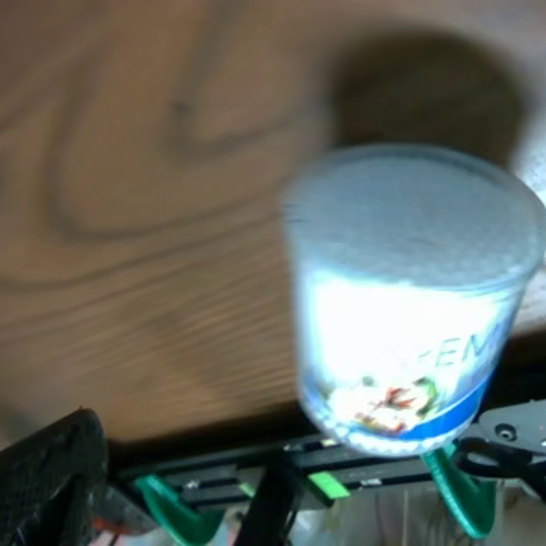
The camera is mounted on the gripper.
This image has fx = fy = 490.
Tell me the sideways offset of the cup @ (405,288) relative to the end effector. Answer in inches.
0.6 right
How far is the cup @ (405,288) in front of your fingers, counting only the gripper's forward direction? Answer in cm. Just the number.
4.0
